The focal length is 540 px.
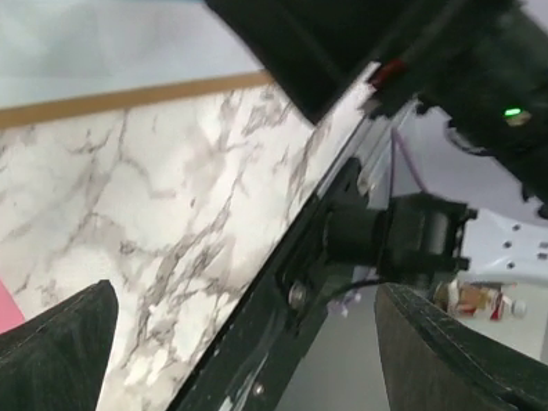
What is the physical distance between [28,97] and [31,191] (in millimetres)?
49

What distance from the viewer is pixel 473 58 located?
235 millimetres

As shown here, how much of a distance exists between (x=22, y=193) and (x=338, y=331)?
0.43m

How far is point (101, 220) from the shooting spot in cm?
33.3

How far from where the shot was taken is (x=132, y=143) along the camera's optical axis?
34.9 centimetres

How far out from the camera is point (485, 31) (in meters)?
0.23

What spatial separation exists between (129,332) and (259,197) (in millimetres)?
173

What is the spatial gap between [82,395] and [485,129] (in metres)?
0.21

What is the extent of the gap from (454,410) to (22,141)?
26.4 centimetres

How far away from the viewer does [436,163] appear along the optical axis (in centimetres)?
83.0

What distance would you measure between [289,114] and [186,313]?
8.32 inches

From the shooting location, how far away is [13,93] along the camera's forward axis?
10.79 inches

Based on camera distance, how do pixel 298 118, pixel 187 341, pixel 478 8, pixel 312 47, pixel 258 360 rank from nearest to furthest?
pixel 478 8, pixel 312 47, pixel 187 341, pixel 258 360, pixel 298 118

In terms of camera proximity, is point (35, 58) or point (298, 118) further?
point (298, 118)

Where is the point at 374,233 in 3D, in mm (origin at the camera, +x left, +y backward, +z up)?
(-98, -533, -28)

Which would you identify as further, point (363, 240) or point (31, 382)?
point (363, 240)

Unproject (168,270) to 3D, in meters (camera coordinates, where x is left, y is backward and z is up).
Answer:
(0.076, -0.386, -0.047)

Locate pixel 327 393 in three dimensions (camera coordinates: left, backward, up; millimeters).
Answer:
(-62, -619, -219)

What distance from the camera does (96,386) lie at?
0.13 meters

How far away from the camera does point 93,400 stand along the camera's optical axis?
130mm

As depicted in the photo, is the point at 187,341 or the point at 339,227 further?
the point at 339,227

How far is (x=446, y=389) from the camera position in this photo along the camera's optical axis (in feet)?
0.30

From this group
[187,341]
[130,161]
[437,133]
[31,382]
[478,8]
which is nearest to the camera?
[31,382]
